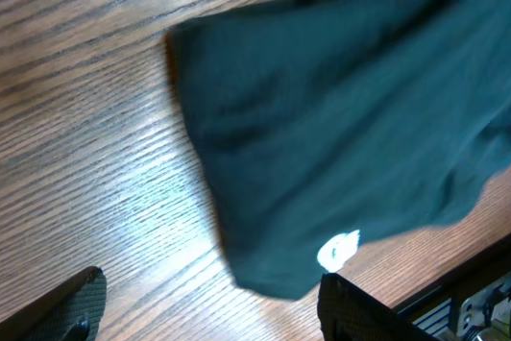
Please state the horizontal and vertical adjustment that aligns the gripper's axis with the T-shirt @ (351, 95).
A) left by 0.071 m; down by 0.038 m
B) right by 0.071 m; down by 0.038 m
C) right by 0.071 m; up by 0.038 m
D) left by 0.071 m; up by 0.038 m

C) right by 0.071 m; up by 0.038 m

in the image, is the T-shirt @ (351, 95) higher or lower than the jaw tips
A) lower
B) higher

B) higher

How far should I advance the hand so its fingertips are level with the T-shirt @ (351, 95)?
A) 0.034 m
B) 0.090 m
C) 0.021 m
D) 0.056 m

B) 0.090 m

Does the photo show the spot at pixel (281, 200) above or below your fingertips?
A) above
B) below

A) above

